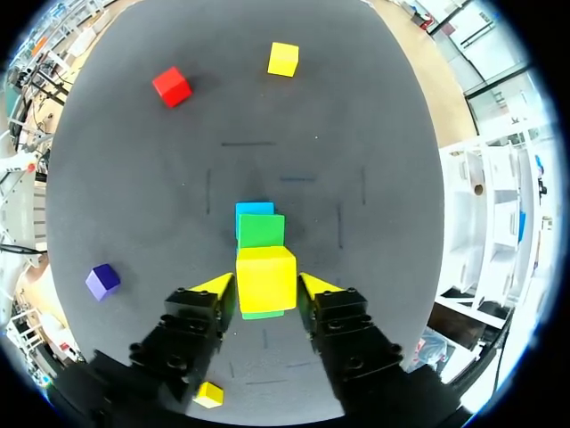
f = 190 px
Can you tell how far the held yellow cube at 265,279 is from the camera?
92mm
How much distance separates the camera from the surface at 287,97?
179mm
Would the surface at 224,347 be more than 71mm from the camera in this shot?
Yes
From where this photo was taken, how far away is the surface at 155,324?
158mm
does the surface at 175,218 sit closer to the lens than the surface at 223,283 does
No
